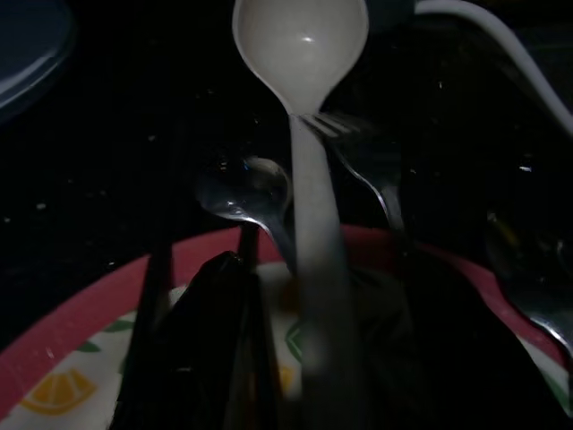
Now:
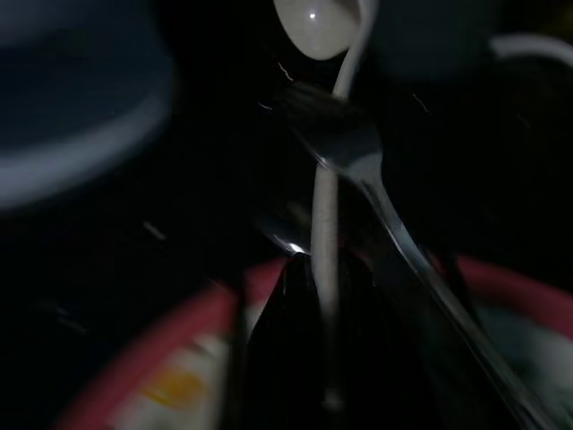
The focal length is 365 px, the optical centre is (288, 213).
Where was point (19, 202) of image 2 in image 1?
out of view
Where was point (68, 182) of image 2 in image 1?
out of view
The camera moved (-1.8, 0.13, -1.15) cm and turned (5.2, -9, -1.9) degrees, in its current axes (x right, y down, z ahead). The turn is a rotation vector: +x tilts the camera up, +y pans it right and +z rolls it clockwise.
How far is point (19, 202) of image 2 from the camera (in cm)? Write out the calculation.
In image 1: out of view, so can't triangulate
Estimated depth ≈ 23.6 cm
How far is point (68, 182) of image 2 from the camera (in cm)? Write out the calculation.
In image 1: out of view, so can't triangulate
Estimated depth ≈ 24.2 cm
